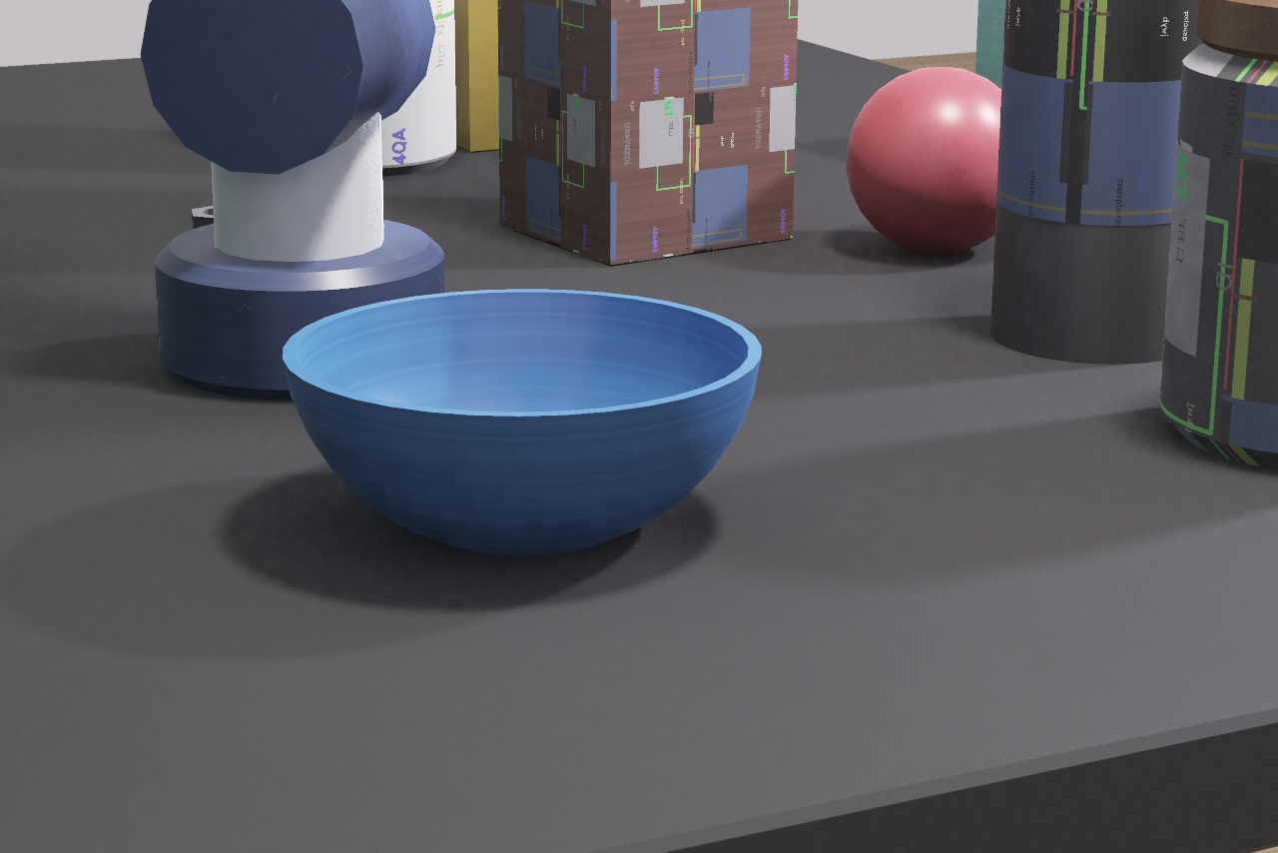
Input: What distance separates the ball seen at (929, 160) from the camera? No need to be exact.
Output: 83 cm
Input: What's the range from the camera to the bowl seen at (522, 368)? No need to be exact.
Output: 64 cm
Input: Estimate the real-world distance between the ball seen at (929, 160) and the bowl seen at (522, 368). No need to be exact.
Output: 23 cm
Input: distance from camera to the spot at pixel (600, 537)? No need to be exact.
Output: 57 cm
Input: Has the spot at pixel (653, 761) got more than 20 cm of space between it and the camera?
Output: yes
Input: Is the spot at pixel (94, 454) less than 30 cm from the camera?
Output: no
